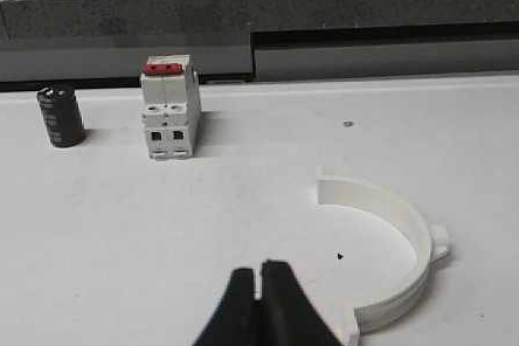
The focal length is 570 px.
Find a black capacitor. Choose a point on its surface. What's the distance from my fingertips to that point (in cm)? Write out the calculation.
Where the fingertips would meet: pixel (270, 310), depth ≈ 11.7 cm
Black capacitor: pixel (57, 102), depth ≈ 46.8 cm
Ahead = object depth - fingertip depth = 46.8 - 11.7 = 35.1 cm
Right of the fingertips ≈ -16.3 cm
Down from the fingertips ≈ -7.3 cm
Straight-line distance = √(ahead² + right² + down²) = √(35.1² + (-16.3)² + (-7.3)²) = 39.4 cm
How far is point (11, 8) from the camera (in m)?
0.526
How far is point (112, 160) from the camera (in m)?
0.470
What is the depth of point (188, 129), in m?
0.454
